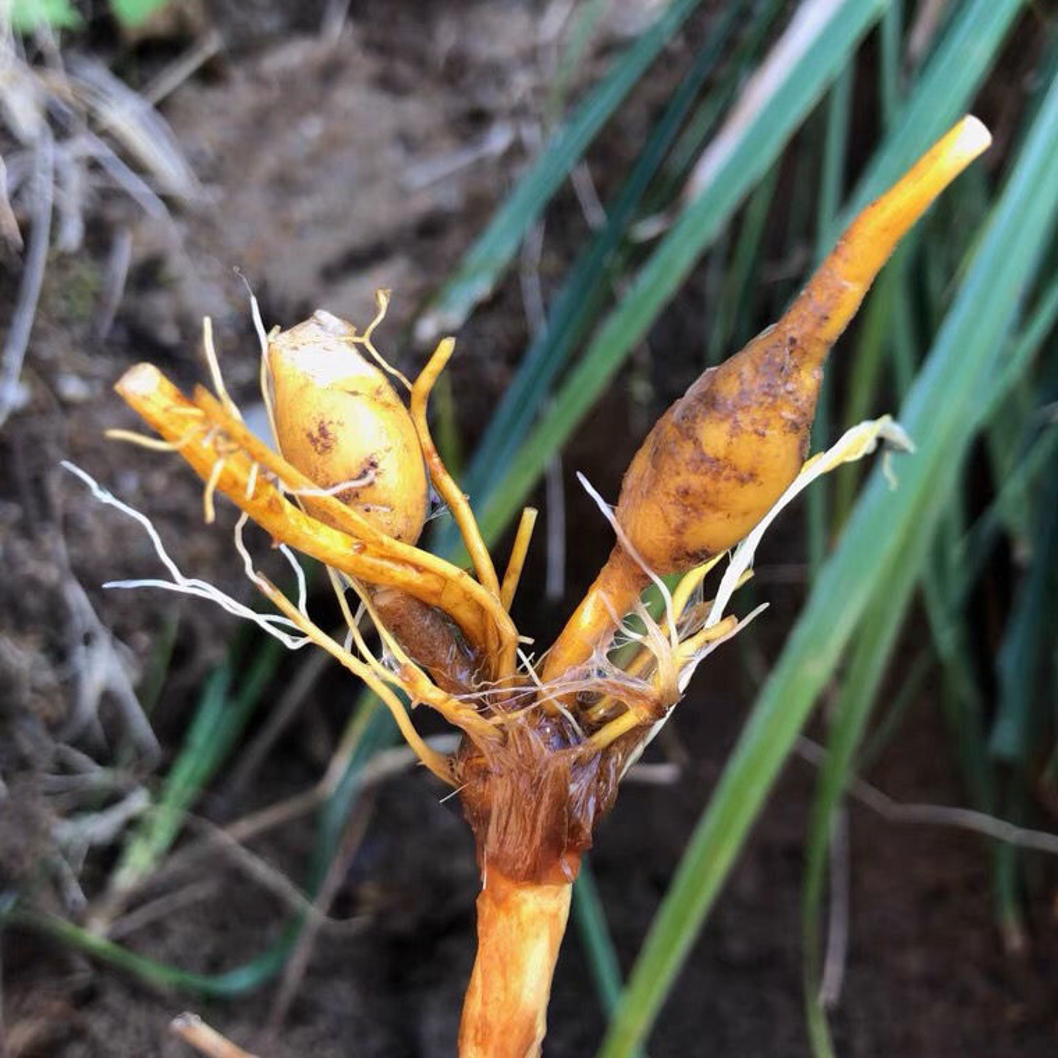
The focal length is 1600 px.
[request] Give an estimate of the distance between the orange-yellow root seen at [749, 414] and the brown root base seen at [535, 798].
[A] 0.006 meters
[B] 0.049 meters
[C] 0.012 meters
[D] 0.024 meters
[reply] B
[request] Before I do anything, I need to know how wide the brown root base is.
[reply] 0.016 meters.
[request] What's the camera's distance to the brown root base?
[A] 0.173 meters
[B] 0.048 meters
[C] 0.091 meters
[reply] A
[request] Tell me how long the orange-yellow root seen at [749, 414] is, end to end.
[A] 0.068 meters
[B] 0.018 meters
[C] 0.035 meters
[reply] A
